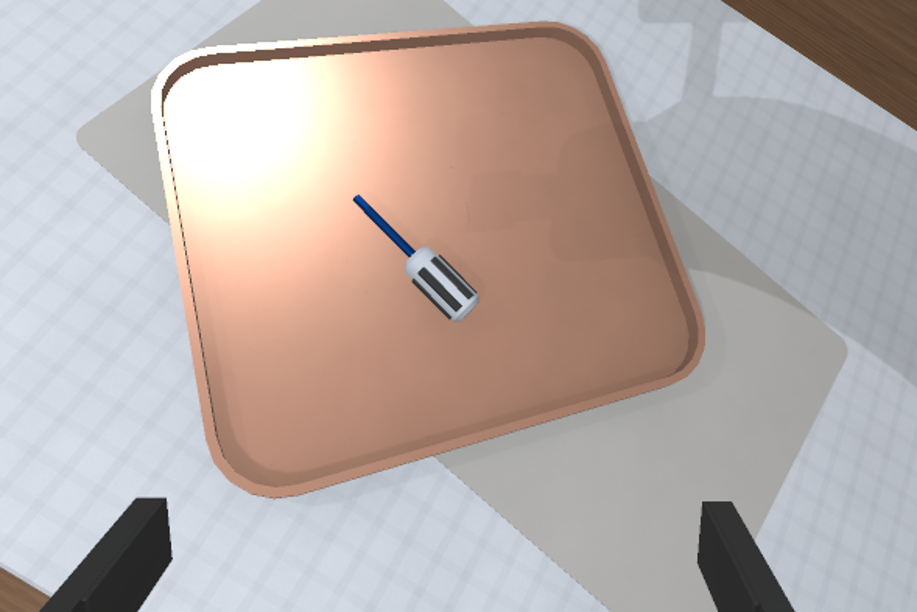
Does the tray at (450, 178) lie closer than 16cm to the tips of the claw? Write 1 for yes and 0 for no.
=> 0
By how much, and which way, is the spot at (404, 276) off to the side of the gripper? A rough figure will do. Tell me briefly.
=> Roughly 4cm to the left for the spot at (404, 276).
What direction, left or right, puts the gripper in line with the screwdriver? Tell me briefly.
=> The answer is left.
Compute the distance along the gripper's forward axis from the finger tips to the screwdriver. A rough figure will do. Tell me briefly.
=> That'd be 27cm.
Lateral shift needed to align the end effector with the spot at (751, 427)? A rough figure will do. Tell me briefly.
=> Should be 18cm to the right.
need to line the fingers up with the spot at (145, 376), which way, left or right? Tell me briefly.
=> I'd say left.
